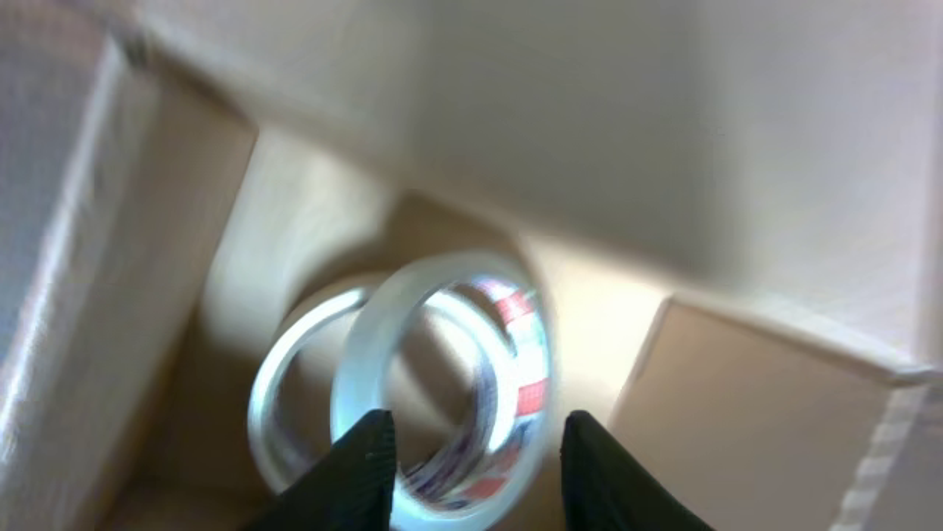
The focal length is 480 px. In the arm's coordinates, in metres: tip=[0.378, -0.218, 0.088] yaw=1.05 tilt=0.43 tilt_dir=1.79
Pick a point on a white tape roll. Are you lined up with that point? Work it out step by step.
White tape roll: pixel (479, 496)
Where the gripper would land: (393, 312)
Offset right in the picture ≈ 0.021 m
Offset up in the picture ≈ -0.055 m
Picture right, in the arm's axes = (cos(yaw), sin(yaw)) = (cos(1.05), sin(1.05)) = (0.498, 0.867)
Picture up, in the arm's axes = (-sin(yaw), cos(yaw)) = (-0.867, 0.498)
Move = offset right × picture right + offset up × picture up = 0.021 × (0.498, 0.867) + (-0.055) × (-0.867, 0.498) = (0.058, -0.009) m
Goal = tip + move = (0.378, -0.218) + (0.058, -0.009) = (0.436, -0.227) m
Distance to move = √(0.058² + (-0.009)²) = 0.059 m
Lined up (within 0.02 m)? 0.059 ≥ 0.02, so no
